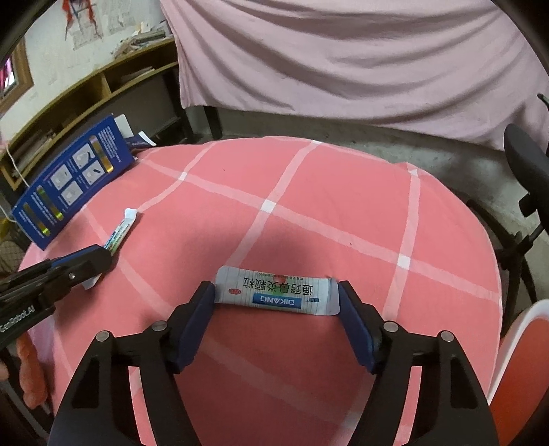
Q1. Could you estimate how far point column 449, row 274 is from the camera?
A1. 10.2cm

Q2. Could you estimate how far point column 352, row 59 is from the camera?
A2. 53.5cm

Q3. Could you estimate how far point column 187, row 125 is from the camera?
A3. 121.3cm

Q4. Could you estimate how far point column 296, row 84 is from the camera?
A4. 71.0cm

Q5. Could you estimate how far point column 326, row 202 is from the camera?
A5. 15.0cm

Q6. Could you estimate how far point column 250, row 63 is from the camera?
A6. 68.9cm

